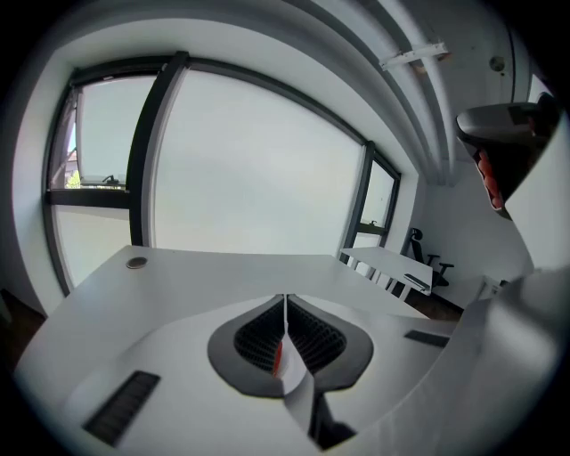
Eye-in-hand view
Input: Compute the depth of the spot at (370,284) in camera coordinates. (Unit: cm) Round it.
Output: 46 centimetres
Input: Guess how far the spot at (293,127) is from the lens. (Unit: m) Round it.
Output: 0.78 metres
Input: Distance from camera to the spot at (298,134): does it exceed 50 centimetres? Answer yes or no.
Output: Yes
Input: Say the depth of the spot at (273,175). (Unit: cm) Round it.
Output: 83 centimetres
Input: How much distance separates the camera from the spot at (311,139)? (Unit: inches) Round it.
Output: 34 inches
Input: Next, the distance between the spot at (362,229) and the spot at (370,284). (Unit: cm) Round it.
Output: 104 centimetres
